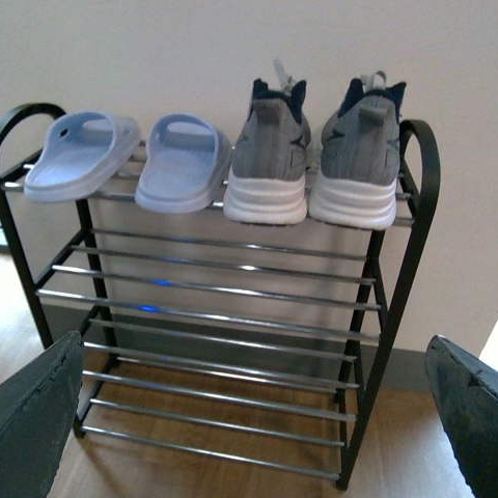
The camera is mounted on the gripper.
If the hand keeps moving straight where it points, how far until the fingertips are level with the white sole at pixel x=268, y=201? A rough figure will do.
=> 27 cm.
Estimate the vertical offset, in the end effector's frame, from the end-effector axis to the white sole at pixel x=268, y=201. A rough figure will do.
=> Down by 8 cm.
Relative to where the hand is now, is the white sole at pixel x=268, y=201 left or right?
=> Right.
